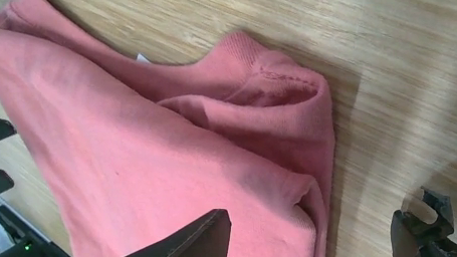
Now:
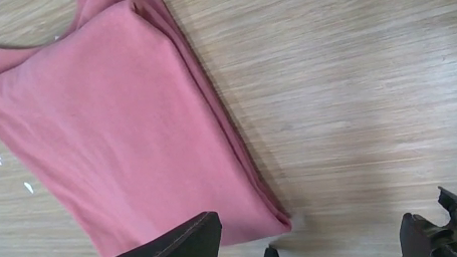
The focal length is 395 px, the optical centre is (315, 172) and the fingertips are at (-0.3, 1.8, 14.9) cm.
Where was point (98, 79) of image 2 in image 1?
[176, 183]
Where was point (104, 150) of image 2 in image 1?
[138, 216]
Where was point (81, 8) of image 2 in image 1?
[205, 86]
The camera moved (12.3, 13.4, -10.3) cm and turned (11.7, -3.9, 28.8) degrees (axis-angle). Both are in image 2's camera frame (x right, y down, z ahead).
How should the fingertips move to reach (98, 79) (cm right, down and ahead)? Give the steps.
Match in image 1: (176, 183)
Lens distortion: small
Corrected for the turn = (176, 183) rotated by (-11.7, 3.9, -28.8) degrees = (242, 322)
Disparity in y = 322 - 79 = 243 px
Pixels from centre = 322 - 172 = 150 px
Depth = (focal length · move down - pixels from centre · move ahead) / disparity = (395 · 13.4 - 150 · (-10.3)) / 243 = (5293 - (-1545)) / 243 = 6838 / 243 = 28.1 cm
Right of the camera ≈ -15.6 cm
Down from the camera ≈ -6.7 cm
Offset = (right, down, depth) - fingertips = (-15.6, -6.7, 28.1) - (-0.3, 1.8, 14.9) = (-15.3, -8.5, 13.2) cm
Between the fingers? no
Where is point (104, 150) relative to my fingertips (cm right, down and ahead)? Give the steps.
Match in image 1: (138, 216)
Lens distortion: small
Corrected for the turn = (138, 216) rotated by (-11.7, 3.9, -28.8) degrees = (223, 374)
Disparity in y = 374 - 150 = 224 px
Pixels from centre = 374 - 172 = 202 px
Depth = (focal length · move down - pixels from centre · move ahead) / disparity = (395 · 13.4 - 202 · (-10.3)) / 224 = (5293 - (-2080.6)) / 224 = 7373.6 / 224 = 32.9 cm
Right of the camera ≈ -17.8 cm
Down from the camera ≈ -1.9 cm
Offset = (right, down, depth) - fingertips = (-17.8, -1.9, 32.9) - (-0.3, 1.8, 14.9) = (-17.5, -3.7, 18.0) cm
Between the fingers? no
